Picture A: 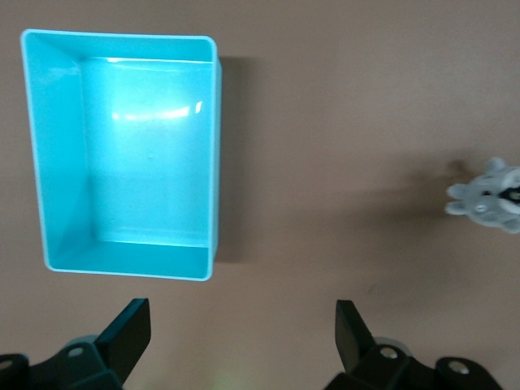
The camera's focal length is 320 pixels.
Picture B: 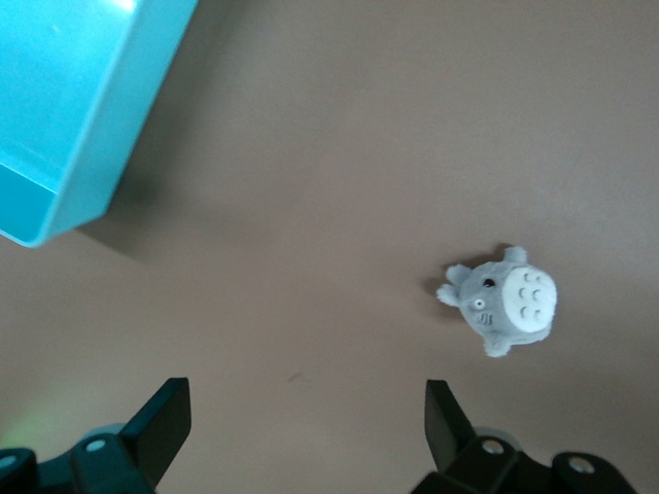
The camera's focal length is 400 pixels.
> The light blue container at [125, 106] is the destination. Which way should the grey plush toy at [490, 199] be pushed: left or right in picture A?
left
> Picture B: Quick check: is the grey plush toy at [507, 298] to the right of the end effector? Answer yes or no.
yes
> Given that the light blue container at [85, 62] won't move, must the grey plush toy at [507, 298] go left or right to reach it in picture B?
left
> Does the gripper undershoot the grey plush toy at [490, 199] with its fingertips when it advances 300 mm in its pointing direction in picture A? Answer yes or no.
no
